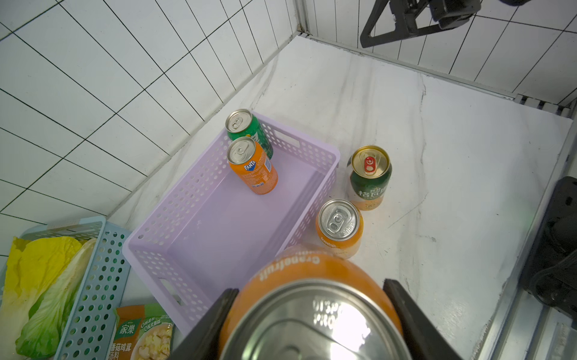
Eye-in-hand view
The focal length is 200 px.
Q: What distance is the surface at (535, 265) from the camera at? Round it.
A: 29 cm
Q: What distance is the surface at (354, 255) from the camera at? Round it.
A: 34 cm
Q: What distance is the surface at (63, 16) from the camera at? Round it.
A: 33 cm
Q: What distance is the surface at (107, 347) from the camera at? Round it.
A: 36 cm
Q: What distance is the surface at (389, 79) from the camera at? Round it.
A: 48 cm
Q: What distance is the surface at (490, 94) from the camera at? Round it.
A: 42 cm
